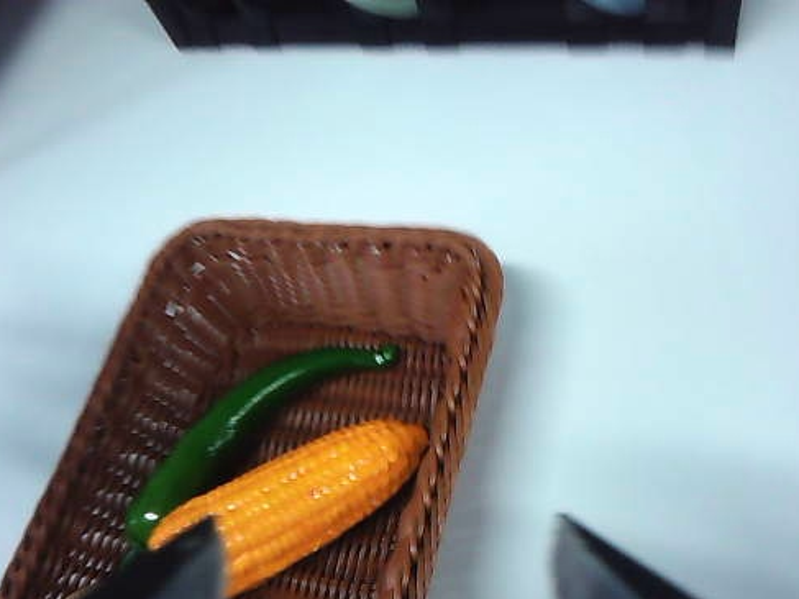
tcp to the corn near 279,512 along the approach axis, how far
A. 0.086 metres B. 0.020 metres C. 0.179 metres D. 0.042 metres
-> C.
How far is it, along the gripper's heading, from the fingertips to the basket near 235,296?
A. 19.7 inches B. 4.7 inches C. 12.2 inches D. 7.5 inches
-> C.
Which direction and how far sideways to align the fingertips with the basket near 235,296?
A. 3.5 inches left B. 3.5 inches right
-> A.
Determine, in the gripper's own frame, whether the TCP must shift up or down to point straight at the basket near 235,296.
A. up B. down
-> B.
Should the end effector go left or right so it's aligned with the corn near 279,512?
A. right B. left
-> B.
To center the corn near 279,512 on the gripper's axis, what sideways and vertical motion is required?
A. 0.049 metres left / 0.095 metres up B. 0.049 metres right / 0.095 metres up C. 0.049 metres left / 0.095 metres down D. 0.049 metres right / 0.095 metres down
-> C.
